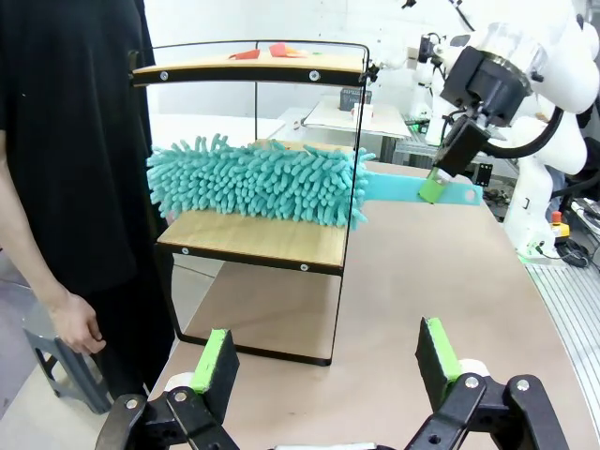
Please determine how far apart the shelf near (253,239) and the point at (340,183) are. Roughly 11.1 centimeters
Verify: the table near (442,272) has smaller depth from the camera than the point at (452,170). No
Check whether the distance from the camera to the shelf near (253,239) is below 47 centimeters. Yes
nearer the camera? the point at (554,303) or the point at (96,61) The point at (96,61)
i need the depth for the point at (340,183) Roughly 36.5 centimeters
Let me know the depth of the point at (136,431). Roughly 8.1 centimeters
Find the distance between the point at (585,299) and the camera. Roughly 70.8 centimeters
